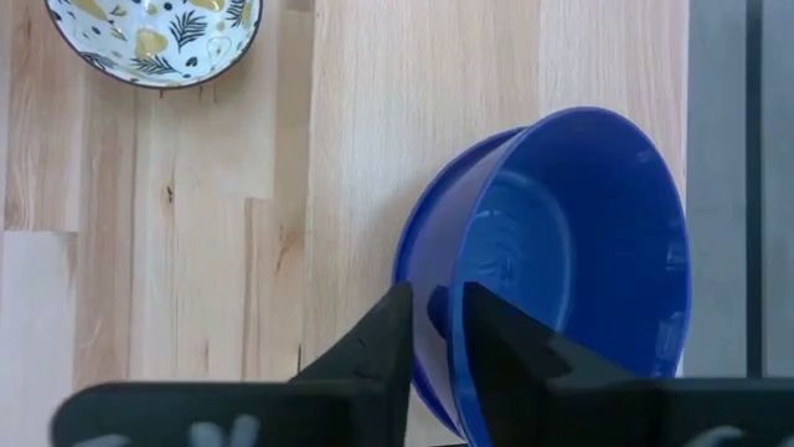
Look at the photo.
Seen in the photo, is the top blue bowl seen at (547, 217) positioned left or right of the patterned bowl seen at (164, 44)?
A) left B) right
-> B)
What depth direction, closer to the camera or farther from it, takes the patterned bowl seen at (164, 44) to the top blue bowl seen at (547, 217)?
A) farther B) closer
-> B)
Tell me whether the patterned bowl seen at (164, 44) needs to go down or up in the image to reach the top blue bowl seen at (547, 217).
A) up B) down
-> B)
